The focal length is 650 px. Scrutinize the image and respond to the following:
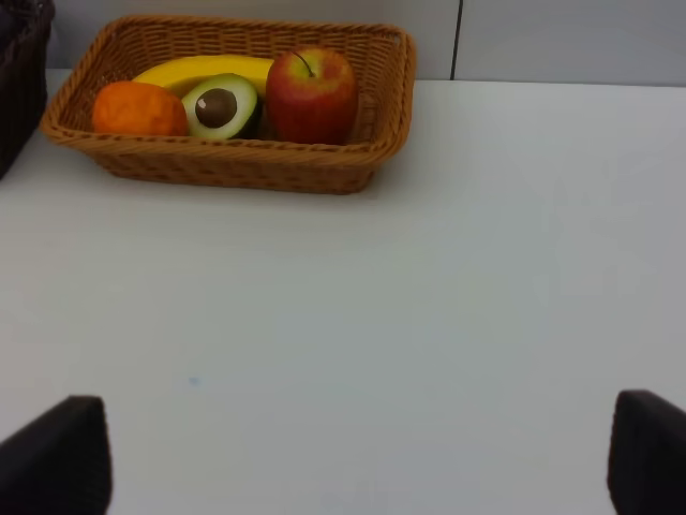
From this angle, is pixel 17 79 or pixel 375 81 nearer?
pixel 17 79

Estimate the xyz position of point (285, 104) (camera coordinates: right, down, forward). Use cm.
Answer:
(-5.1, -13.1, 55.3)

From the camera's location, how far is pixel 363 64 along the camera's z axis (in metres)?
0.661

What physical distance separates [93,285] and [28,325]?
2.07 inches

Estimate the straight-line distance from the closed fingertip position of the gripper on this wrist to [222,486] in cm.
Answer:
30.6

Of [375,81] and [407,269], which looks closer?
[407,269]

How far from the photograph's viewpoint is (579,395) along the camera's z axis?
44.6cm

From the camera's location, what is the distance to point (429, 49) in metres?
0.684

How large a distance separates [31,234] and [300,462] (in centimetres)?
29.7

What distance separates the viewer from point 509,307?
49.5 cm

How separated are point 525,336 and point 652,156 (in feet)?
0.866

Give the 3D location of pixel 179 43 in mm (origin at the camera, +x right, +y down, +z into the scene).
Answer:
(-168, -218, 666)

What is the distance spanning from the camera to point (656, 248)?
541 millimetres

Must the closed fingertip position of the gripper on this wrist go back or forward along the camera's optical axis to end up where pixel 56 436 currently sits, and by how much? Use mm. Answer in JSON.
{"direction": "back", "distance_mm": 19}

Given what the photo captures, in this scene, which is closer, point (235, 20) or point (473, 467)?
point (473, 467)

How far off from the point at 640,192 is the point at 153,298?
16.81 inches

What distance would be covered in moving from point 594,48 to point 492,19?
0.112 m

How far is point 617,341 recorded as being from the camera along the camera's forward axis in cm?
47.6

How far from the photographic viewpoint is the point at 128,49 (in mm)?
655

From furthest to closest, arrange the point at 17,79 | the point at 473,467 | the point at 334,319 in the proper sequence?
1. the point at 17,79
2. the point at 334,319
3. the point at 473,467

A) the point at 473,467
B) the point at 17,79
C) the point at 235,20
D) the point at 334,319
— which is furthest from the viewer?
the point at 235,20

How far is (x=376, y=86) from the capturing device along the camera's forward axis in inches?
25.94

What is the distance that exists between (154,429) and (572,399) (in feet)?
0.906

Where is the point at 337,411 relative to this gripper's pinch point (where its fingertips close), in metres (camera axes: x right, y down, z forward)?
(-0.008, 0.071, 0.312)

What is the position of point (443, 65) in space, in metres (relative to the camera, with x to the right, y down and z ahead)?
(0.104, -0.205, 0.696)

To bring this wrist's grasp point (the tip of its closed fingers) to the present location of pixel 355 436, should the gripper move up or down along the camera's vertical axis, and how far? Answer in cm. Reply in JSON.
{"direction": "down", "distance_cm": 8.4}

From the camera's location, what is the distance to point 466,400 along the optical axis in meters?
0.440
